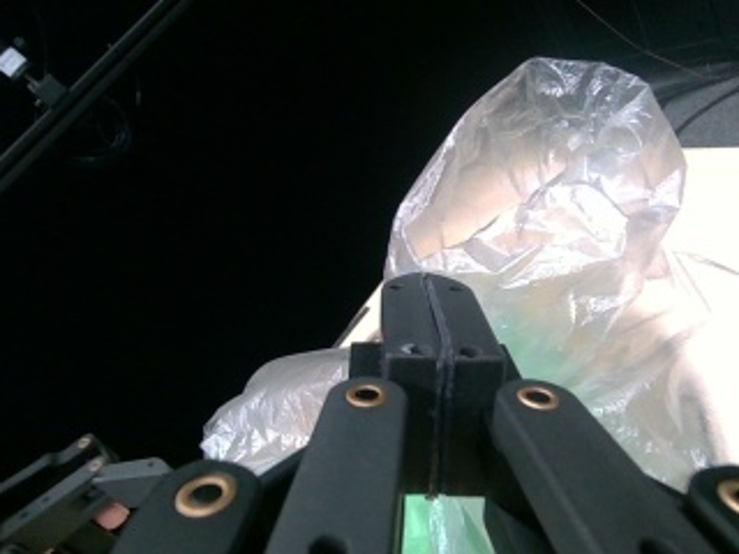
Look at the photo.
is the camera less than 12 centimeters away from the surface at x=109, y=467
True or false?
False
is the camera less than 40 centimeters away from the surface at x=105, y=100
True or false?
False
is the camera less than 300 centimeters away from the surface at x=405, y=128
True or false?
True
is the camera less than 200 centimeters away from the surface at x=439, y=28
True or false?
True
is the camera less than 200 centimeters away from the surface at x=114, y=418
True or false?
True
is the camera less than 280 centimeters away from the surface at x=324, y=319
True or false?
True
